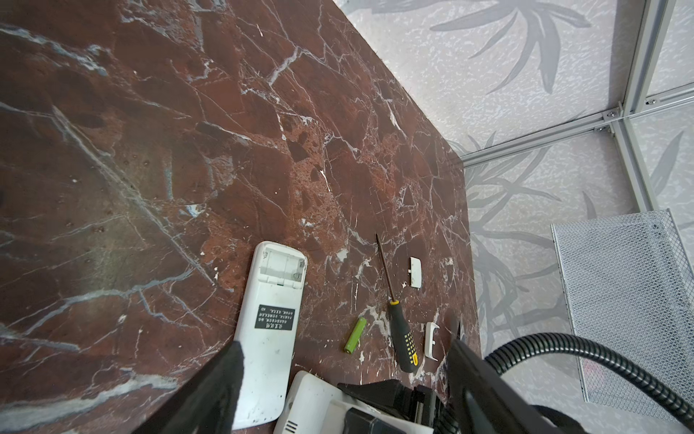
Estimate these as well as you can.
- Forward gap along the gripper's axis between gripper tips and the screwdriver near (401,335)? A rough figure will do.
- 18 centimeters
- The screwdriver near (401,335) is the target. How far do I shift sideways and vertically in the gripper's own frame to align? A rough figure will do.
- 8 centimeters right, then 21 centimeters down
